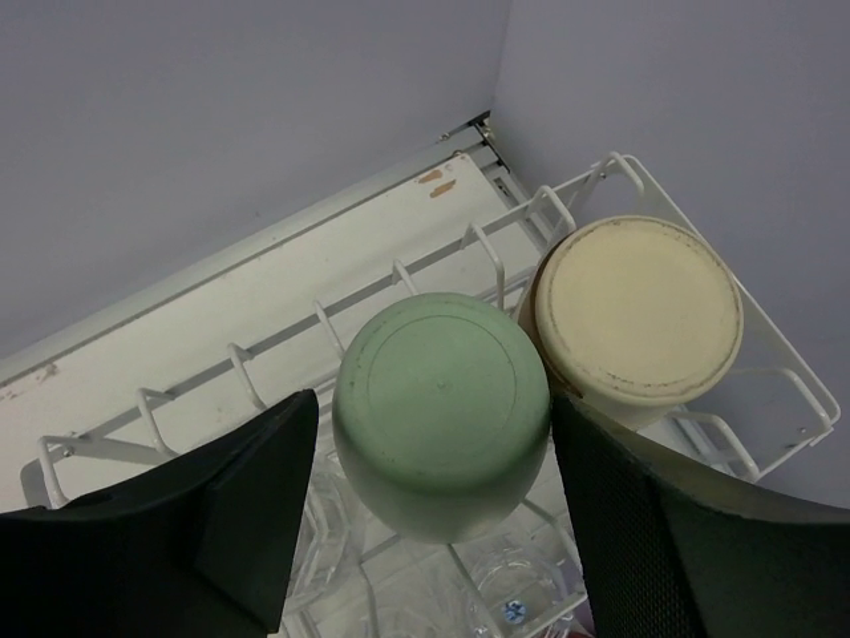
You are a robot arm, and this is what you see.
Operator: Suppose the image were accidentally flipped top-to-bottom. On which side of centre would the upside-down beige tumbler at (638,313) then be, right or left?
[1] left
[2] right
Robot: [2] right
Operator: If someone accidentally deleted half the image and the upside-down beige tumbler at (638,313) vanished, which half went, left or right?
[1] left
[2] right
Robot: [2] right
